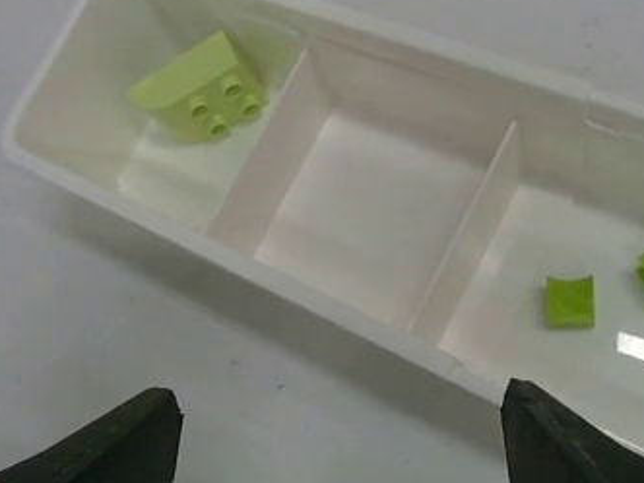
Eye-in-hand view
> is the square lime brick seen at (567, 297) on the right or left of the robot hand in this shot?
right
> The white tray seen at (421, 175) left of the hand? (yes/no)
no
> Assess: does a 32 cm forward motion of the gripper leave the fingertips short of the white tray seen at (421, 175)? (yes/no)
no
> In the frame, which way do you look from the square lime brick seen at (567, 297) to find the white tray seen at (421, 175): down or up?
up
